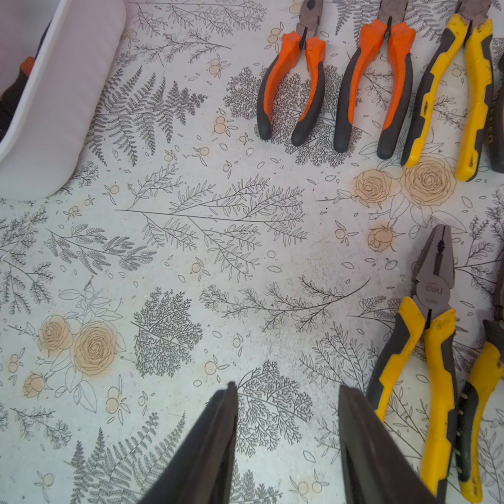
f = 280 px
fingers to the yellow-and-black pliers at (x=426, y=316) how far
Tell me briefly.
The yellow-and-black pliers at (x=426, y=316) sits 5.1 in from the gripper's fingertips.

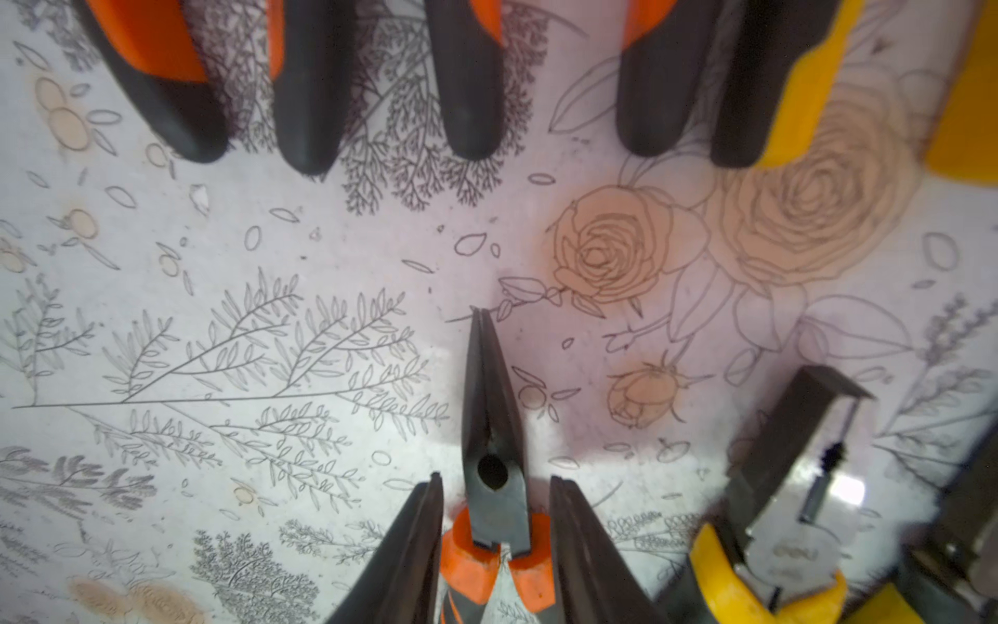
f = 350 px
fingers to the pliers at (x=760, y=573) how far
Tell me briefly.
The pliers at (x=760, y=573) sits 2.9 in from the gripper's fingertips.

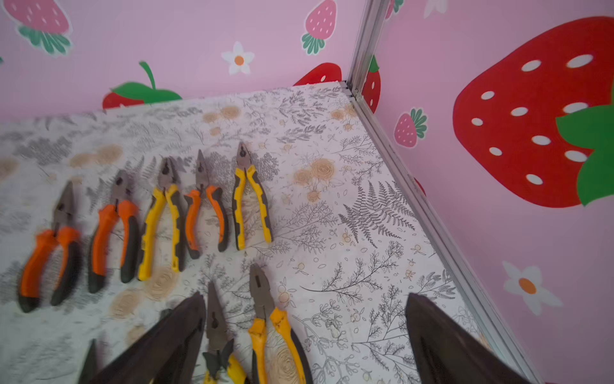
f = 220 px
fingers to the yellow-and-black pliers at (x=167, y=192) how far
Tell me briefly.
The yellow-and-black pliers at (x=167, y=192) sits 12.8 in from the gripper's fingertips.

